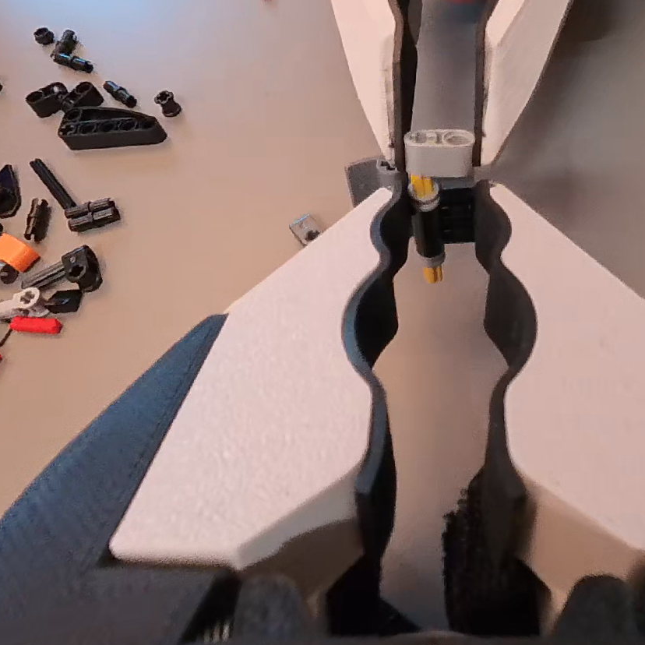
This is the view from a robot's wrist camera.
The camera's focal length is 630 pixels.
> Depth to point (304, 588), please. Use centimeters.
7.6 cm
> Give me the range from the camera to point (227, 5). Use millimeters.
281 mm
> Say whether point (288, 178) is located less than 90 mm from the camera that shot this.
no
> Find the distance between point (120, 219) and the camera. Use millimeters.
239 mm
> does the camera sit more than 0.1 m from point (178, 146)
yes
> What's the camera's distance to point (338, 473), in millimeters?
74 mm
